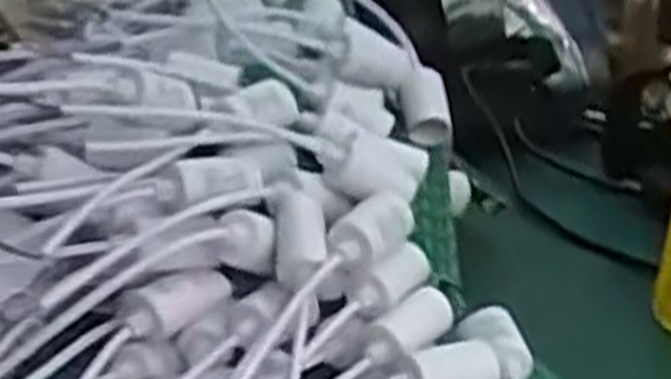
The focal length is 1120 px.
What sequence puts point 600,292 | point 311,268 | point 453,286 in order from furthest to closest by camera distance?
1. point 600,292
2. point 453,286
3. point 311,268

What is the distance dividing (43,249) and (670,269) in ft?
1.12

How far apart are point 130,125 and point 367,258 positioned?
0.15 m

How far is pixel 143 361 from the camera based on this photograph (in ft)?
1.86

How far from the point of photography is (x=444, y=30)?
100.2 cm

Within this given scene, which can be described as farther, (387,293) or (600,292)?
(600,292)

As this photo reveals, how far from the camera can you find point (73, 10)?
879 millimetres

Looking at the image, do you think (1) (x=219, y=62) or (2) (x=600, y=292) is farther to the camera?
(2) (x=600, y=292)

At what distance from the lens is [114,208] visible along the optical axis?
1.870 feet

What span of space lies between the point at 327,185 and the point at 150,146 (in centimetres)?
9.5

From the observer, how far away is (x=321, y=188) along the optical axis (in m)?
0.59

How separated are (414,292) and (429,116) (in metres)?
0.15

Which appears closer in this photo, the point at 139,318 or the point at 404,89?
the point at 139,318

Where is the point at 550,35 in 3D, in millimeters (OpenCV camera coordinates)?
(196, -141, 1015)

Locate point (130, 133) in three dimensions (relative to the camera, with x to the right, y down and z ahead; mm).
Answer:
(-110, -30, 612)

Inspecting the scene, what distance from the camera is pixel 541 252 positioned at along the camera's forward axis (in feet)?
2.47

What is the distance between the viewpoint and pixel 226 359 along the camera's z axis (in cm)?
54.2

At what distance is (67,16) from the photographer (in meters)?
0.88

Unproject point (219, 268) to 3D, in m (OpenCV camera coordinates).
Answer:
(-0.058, 0.039, 0.567)

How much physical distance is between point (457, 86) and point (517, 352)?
1.333 ft

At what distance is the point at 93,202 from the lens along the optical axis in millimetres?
565

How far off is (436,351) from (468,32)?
0.54m

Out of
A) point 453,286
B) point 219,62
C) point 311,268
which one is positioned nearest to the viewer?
point 311,268
